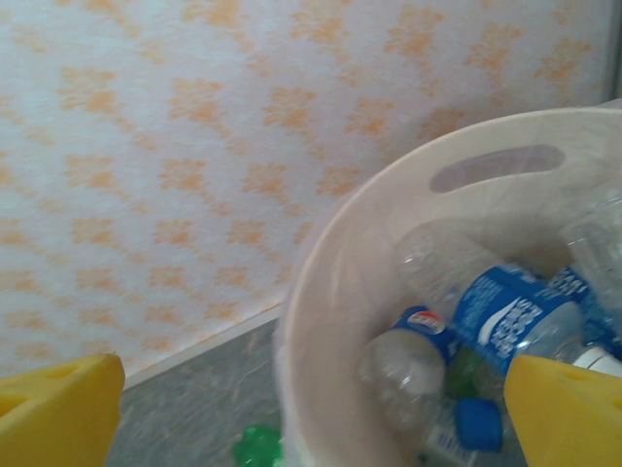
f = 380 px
Prompt: the move, not forward, that aims the claw at the blue cap at (478, 415)?
Response: right by 10 cm, then down by 13 cm

Prompt: How much lateral travel brings the tool tip in line with the bin at (500, 177)?
Response: right by 14 cm

Prompt: How far ahead, along the approach direction, is the blue cap at (478, 415) from the gripper fingers?
Response: 9 cm

